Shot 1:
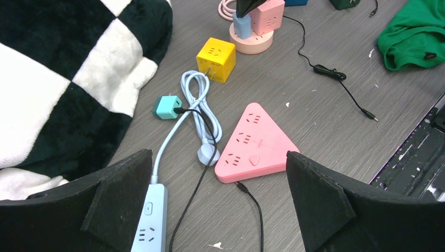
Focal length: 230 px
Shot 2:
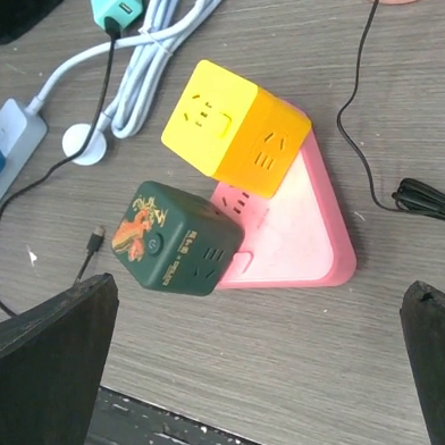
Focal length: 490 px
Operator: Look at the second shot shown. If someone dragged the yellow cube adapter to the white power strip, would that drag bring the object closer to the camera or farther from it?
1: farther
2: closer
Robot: 1
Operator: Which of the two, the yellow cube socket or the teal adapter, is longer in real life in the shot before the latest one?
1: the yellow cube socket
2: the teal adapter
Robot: 1
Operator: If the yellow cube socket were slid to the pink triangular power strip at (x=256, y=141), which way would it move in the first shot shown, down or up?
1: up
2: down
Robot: 2
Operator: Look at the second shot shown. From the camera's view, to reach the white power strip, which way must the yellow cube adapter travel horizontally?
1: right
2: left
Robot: 2
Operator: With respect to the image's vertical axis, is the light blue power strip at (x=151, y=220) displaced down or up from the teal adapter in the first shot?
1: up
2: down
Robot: 2
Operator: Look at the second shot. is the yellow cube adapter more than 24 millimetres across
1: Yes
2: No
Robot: 1
